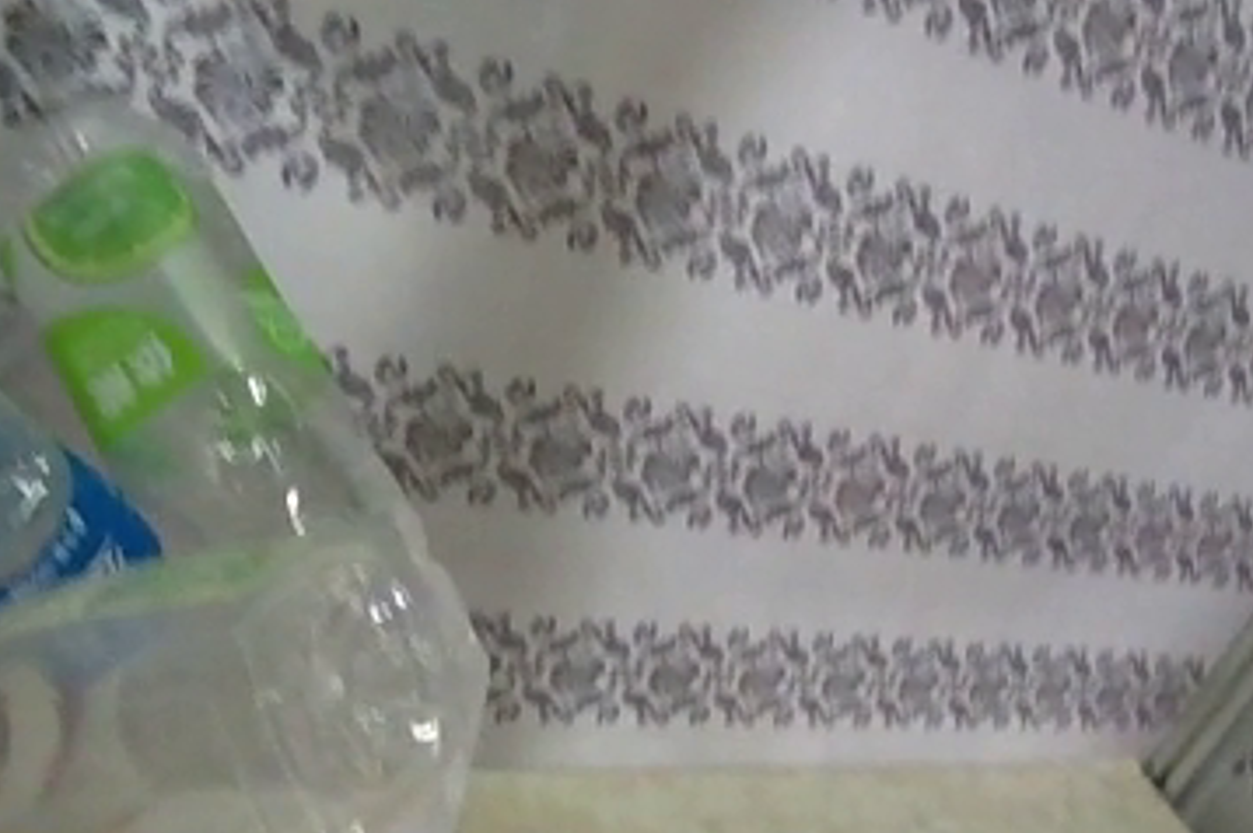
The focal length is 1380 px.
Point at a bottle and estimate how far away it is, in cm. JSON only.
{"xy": [201, 386], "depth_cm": 36.8}
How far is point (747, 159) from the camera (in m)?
0.596
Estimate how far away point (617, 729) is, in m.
0.770
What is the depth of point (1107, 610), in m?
0.904
